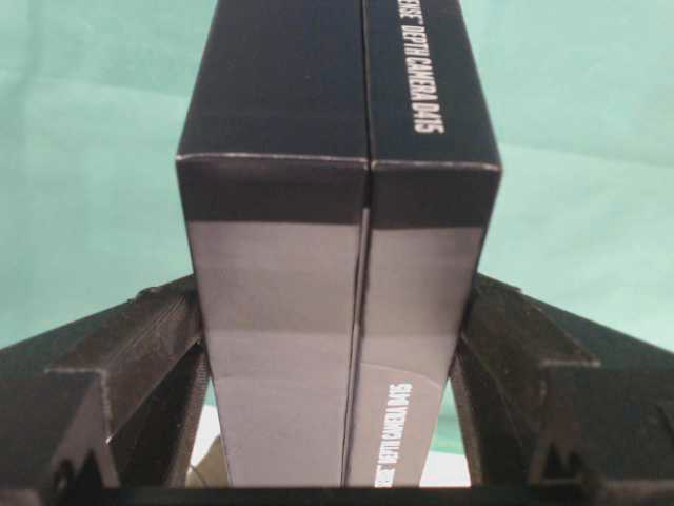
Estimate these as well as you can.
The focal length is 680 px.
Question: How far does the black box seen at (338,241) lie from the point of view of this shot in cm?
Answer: 10.6 centimetres

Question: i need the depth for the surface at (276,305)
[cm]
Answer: 12.0 centimetres

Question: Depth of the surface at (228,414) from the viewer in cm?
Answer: 14.7 centimetres

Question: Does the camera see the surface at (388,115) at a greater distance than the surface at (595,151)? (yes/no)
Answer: no

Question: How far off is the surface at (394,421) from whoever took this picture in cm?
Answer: 14.6 centimetres

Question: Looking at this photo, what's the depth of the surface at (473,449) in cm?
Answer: 12.8 centimetres

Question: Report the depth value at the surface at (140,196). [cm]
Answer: 46.2 centimetres

